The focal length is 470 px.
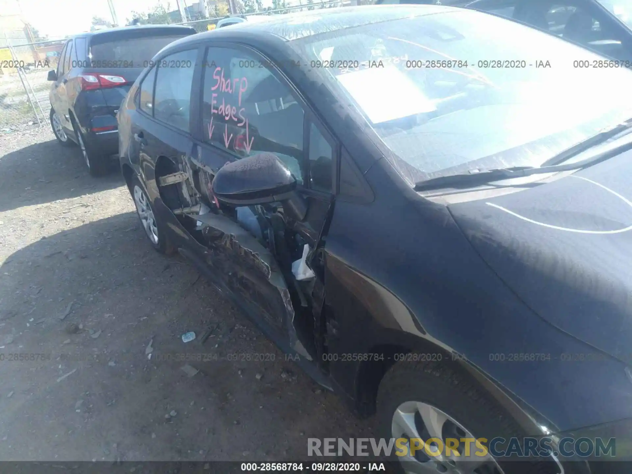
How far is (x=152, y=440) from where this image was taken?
2.50 meters

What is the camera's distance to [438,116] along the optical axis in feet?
6.64

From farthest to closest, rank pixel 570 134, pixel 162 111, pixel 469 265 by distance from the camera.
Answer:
pixel 162 111, pixel 570 134, pixel 469 265

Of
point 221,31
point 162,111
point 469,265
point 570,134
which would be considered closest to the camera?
point 469,265

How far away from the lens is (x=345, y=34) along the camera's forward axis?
220 cm

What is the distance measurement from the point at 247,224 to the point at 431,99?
1.09 meters

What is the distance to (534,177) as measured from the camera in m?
1.68

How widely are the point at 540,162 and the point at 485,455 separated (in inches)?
41.1

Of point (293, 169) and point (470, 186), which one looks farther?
point (293, 169)

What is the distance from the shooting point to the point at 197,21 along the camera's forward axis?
14914 millimetres

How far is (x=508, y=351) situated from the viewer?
1.29 meters

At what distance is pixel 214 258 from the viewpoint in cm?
283

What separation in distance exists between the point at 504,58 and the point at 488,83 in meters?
0.25

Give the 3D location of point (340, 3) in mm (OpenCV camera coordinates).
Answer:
(815, -7868, 15969)

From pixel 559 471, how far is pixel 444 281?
22.9 inches

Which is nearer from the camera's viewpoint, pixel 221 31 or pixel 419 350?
pixel 419 350

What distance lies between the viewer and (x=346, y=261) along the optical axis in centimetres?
173

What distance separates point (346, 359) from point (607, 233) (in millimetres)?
1013

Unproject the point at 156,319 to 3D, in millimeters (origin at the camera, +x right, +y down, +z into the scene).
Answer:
(-1172, 602, 3477)

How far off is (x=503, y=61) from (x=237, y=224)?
5.11 ft

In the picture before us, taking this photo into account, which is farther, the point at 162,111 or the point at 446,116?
the point at 162,111

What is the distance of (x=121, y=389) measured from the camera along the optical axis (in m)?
2.88

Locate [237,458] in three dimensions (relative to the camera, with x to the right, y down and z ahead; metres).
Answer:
(-0.39, 1.10, 2.36)
